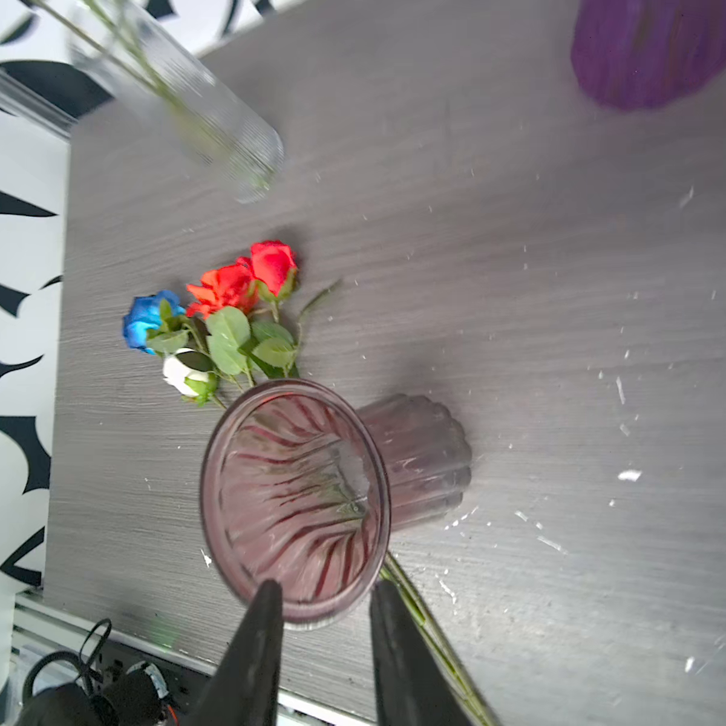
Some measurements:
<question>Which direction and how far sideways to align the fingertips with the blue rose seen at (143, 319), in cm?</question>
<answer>left: 21.1 cm</answer>
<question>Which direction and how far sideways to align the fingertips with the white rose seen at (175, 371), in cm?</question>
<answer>left: 16.8 cm</answer>
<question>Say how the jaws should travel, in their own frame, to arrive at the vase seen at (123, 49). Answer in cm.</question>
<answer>left: 15.7 cm, up: 15.3 cm and forward: 33.0 cm</answer>
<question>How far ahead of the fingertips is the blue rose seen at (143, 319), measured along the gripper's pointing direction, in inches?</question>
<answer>15.2 in</answer>
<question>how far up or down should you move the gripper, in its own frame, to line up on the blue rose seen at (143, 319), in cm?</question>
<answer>down: 7.8 cm</answer>
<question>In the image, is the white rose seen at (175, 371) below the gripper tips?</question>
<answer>no</answer>
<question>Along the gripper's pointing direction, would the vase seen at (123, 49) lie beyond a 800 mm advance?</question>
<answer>no</answer>
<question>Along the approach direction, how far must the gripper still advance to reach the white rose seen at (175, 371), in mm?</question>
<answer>344 mm</answer>
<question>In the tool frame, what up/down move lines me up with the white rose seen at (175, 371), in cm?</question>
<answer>down: 12.2 cm</answer>
